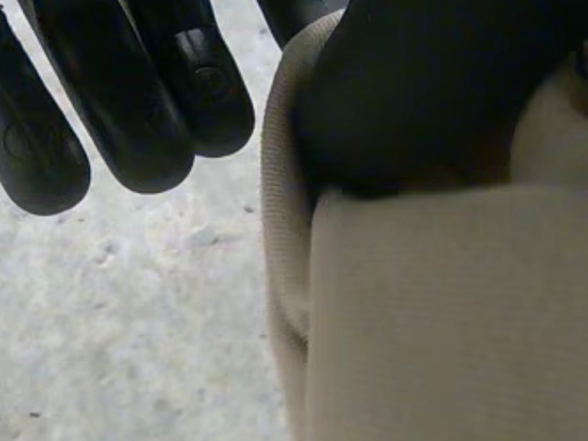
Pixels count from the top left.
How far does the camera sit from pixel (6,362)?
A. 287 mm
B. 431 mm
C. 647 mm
C.
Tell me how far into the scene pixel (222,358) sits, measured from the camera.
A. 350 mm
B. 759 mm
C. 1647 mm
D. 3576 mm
B.
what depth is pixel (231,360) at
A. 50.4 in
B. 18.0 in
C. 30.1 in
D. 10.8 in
C.
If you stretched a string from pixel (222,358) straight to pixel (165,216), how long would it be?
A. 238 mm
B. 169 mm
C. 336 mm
B.
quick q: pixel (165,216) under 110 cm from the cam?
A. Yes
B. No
A.
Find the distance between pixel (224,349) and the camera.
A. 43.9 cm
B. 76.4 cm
B.
